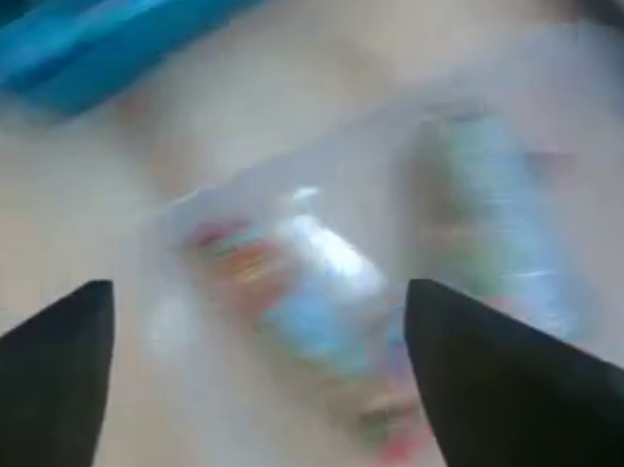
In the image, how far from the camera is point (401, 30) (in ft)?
1.080

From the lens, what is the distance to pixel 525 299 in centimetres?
32.0

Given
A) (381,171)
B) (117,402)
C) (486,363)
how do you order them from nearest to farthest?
(486,363) < (117,402) < (381,171)

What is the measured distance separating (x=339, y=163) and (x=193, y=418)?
138 mm

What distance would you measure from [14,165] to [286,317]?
152mm

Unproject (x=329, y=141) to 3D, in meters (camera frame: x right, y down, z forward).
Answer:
(0.007, -0.045, 0.318)

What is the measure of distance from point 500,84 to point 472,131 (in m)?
0.028

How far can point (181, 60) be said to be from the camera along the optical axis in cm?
31.4

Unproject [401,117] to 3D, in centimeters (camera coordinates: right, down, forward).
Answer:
(4.2, -5.7, 32.4)

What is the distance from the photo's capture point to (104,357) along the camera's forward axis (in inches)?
3.72

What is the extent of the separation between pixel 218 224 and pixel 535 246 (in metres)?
0.149

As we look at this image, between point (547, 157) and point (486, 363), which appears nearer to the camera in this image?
point (486, 363)

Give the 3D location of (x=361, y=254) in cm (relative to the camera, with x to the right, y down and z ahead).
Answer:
(2.2, 0.9, 31.3)

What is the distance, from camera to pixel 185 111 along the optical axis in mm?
311

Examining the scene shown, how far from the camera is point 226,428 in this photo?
296 millimetres

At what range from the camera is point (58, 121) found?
0.302 meters

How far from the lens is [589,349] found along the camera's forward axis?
321 mm

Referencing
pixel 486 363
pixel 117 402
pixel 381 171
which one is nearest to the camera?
pixel 486 363

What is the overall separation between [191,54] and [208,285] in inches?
4.57

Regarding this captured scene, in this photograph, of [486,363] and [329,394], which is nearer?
[486,363]

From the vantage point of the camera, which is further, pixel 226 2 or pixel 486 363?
pixel 226 2

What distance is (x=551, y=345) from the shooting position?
0.088 metres

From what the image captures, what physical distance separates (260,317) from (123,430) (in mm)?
81
